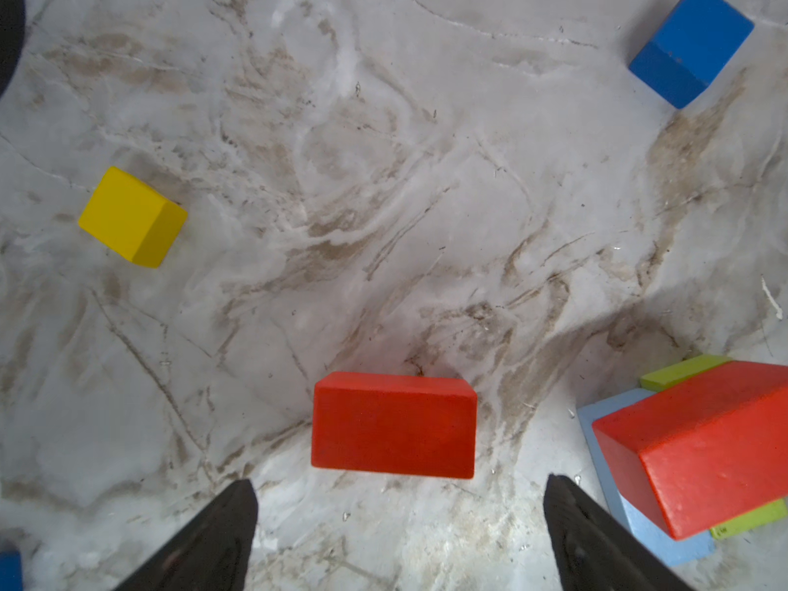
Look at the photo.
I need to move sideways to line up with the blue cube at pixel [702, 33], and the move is 12.2 cm to the right.
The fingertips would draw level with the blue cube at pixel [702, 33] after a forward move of 10.4 cm.
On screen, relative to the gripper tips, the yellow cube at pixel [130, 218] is higher.
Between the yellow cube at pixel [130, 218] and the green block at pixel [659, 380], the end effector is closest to the green block.
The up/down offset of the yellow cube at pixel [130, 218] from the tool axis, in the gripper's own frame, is 5.6 cm up.
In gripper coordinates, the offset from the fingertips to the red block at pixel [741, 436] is 10.3 cm to the right, 1.1 cm up and 1.1 cm forward.
